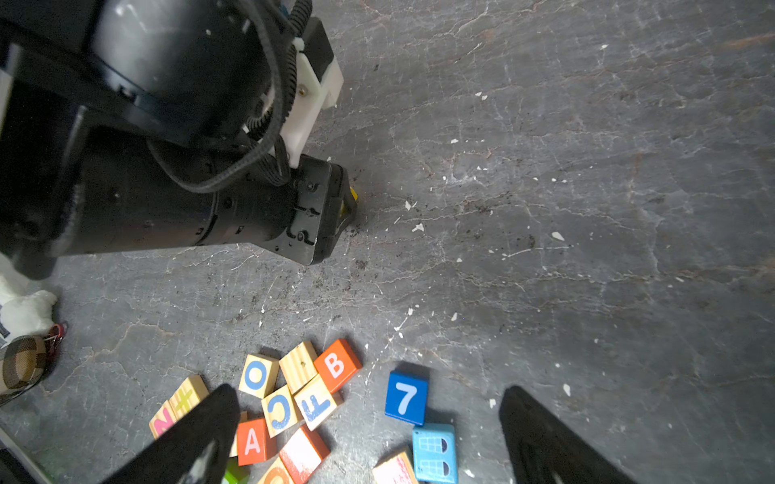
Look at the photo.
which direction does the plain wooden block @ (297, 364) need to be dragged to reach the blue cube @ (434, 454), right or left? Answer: Right
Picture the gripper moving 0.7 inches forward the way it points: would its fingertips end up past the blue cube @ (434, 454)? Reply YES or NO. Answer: NO
